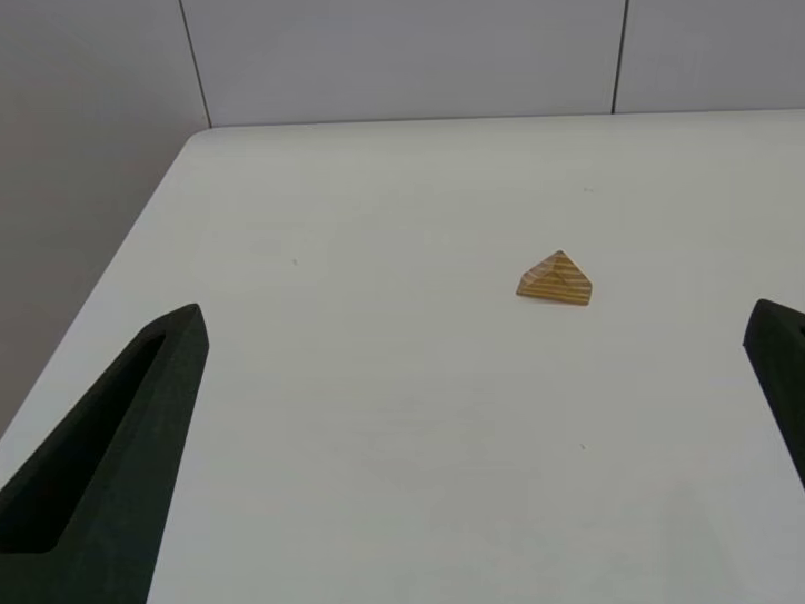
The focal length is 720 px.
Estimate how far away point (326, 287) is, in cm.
49.9
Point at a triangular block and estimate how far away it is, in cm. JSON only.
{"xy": [554, 280], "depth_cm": 47.9}
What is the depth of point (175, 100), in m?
0.69
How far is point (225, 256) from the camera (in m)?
0.53
